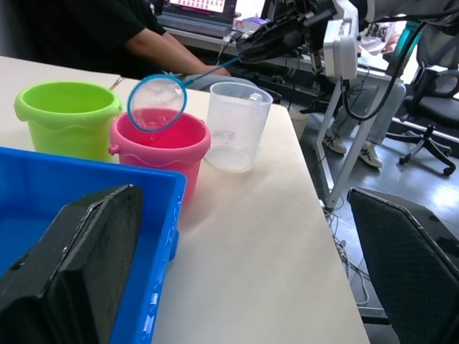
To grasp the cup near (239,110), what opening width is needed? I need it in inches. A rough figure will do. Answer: 3 in
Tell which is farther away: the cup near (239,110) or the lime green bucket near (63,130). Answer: the cup
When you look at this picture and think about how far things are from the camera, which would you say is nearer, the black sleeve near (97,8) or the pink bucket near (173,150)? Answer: the pink bucket
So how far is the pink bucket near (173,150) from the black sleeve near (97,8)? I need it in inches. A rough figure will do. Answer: 31 in
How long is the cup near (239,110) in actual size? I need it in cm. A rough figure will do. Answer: 12 cm
